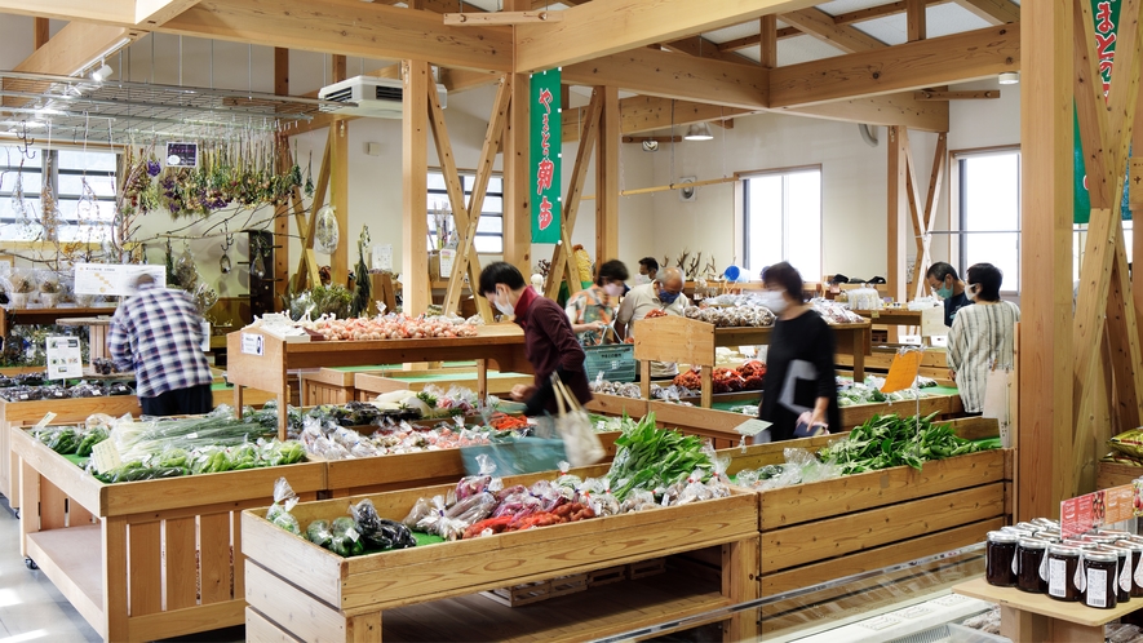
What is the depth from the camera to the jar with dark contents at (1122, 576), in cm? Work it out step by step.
Opposite edges: (1113, 543), (1127, 601)
Real size across the view ≈ 15.9 cm
Size in pixels = √((1127 - 1113)² + (601 - 543)²) = 60 px
Focal length ≈ 1040 px
Depth = focal length × real size / size in pixels = 1040 × 15.9 / 60 = 275.6 cm
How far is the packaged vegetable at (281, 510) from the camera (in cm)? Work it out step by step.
Opposite edges: (283, 477), (285, 529)
Real size across the view ≈ 18.7 cm
Size in pixels = √((285 - 283)² + (529 - 477)²) = 52 px
Depth = focal length × real size / size in pixels = 1040 × 18.7 / 52 = 374.0 cm
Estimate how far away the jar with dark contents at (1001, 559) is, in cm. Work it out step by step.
Opposite edges: (1002, 530), (1000, 586)
Real size across the view ≈ 15.3 cm
Size in pixels = √((1002 - 1000)² + (586 - 530)²) = 56 px
Depth = focal length × real size / size in pixels = 1040 × 15.3 / 56 = 284.1 cm
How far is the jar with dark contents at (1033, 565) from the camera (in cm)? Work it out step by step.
Opposite edges: (1031, 538), (1031, 592)
Real size across the view ≈ 14.7 cm
Size in pixels = 592 - 538 = 54 px
Depth = focal length × real size / size in pixels = 1040 × 14.7 / 54 = 283.1 cm
